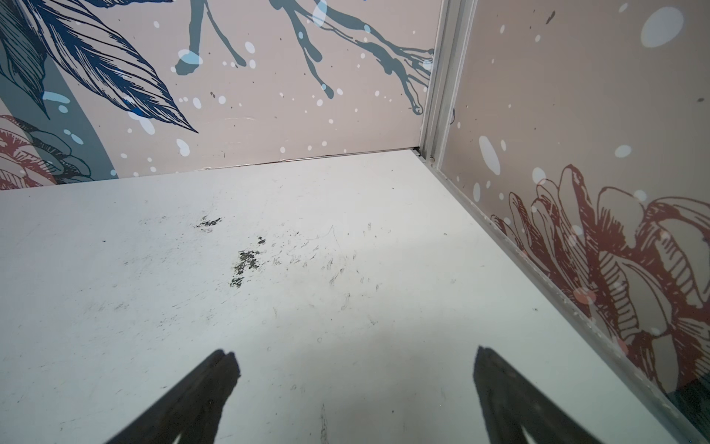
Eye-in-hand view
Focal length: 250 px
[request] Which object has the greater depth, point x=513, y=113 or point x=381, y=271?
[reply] Point x=513, y=113 sits farther back.
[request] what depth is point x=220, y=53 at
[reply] 0.372m.
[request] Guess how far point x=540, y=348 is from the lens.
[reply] 0.201m.
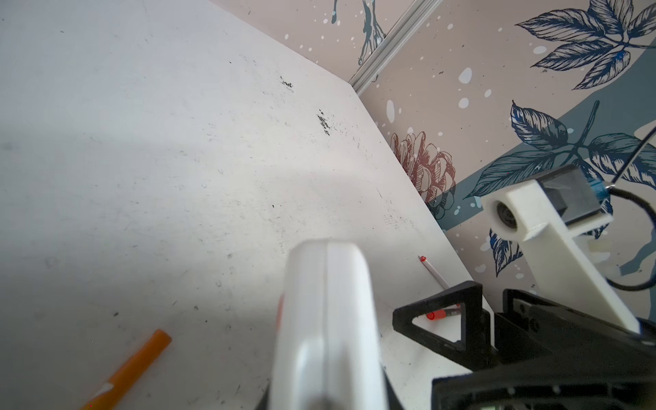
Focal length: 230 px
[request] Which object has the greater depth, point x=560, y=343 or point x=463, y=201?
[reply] Point x=463, y=201 sits farther back.
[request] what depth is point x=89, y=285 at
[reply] 0.123m.
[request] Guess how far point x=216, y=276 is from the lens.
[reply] 0.168m.
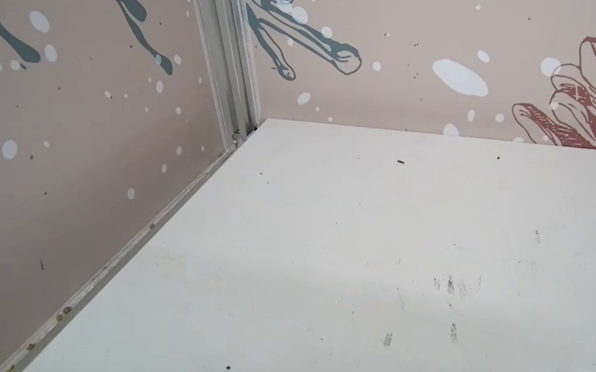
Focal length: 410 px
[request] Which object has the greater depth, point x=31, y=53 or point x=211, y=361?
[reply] Point x=31, y=53 sits farther back.
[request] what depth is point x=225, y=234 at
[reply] 0.338m.
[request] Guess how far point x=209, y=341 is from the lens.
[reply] 0.254m.
